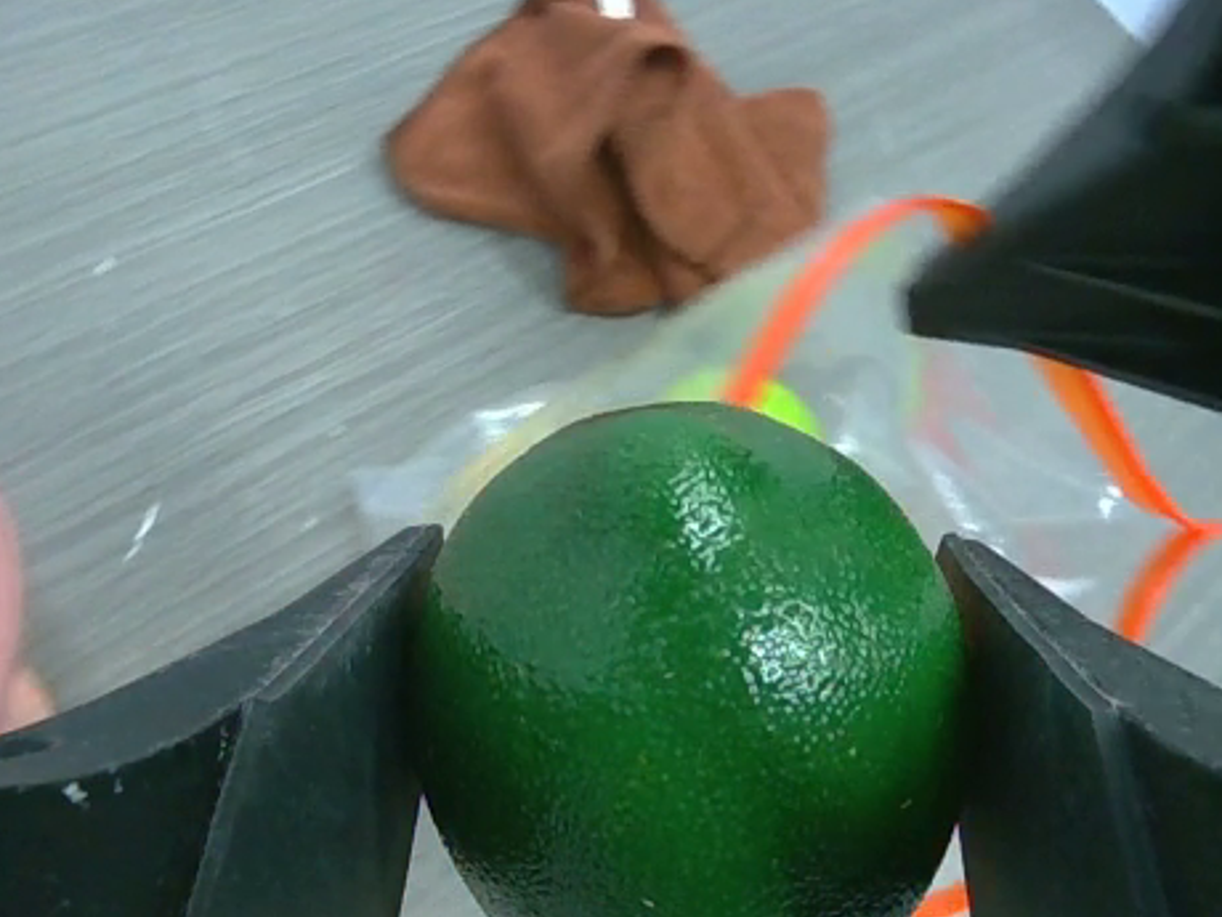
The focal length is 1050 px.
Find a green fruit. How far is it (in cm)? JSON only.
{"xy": [689, 679], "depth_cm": 9.9}
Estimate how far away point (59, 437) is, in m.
0.407
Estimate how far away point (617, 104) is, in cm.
45.6
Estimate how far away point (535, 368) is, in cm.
47.5
